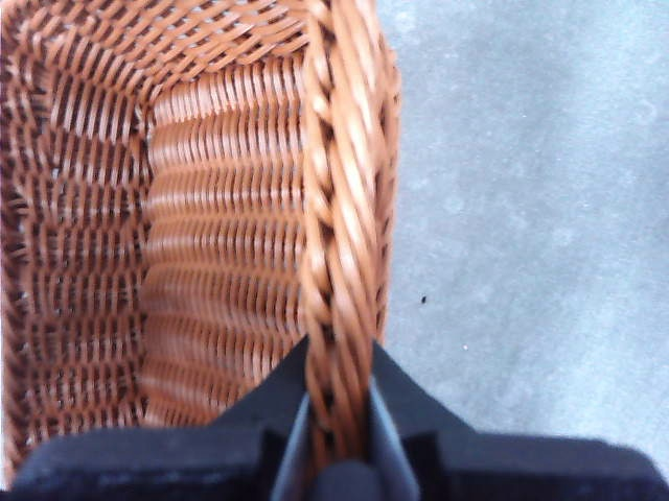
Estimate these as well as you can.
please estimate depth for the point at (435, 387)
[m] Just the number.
0.267

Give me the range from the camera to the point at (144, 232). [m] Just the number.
0.267

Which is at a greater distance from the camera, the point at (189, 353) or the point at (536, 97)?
point at (536, 97)

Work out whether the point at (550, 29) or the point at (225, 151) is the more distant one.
point at (550, 29)

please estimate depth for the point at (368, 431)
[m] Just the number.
0.101

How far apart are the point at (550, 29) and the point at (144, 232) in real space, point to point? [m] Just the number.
0.264

